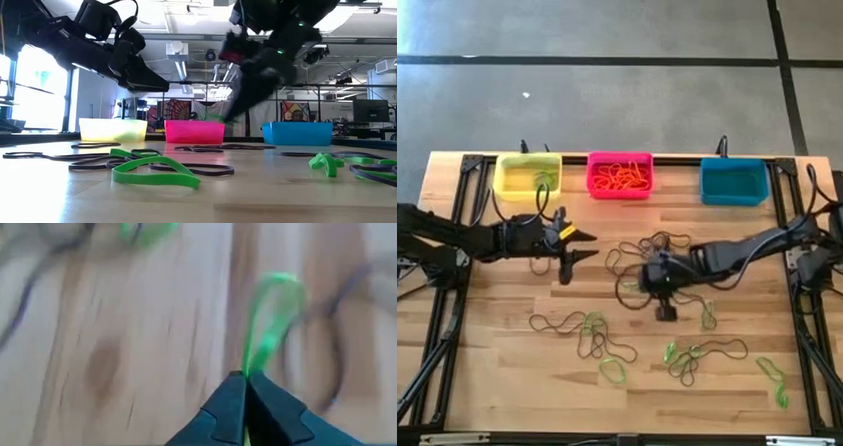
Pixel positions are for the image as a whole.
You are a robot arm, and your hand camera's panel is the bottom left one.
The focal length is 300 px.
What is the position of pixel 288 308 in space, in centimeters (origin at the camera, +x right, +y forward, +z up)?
(5.4, 17.3, 1.6)

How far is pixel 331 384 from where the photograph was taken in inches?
6.23

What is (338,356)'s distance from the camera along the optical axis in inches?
6.40

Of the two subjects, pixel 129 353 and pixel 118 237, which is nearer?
pixel 129 353

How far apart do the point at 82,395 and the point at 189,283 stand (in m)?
0.086

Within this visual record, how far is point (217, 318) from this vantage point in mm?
173

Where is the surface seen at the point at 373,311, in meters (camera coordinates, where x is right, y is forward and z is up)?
(0.104, 0.169, 0.014)

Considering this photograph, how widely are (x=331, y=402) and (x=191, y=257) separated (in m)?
0.117

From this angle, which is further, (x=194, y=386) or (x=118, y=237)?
(x=118, y=237)

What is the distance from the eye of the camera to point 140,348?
0.169m

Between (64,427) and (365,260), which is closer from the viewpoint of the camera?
(64,427)

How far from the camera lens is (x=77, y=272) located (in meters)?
0.185

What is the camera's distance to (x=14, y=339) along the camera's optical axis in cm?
17.4

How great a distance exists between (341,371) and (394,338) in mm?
39

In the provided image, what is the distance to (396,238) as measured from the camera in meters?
0.184

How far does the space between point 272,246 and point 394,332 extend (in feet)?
0.292

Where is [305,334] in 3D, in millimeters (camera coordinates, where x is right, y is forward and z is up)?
(62, 167, 0)

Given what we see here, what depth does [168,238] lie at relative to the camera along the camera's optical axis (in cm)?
19.0

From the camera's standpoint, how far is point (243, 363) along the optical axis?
0.164 metres

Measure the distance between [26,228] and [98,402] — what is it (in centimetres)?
12.3

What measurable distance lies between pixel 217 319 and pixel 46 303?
100 millimetres
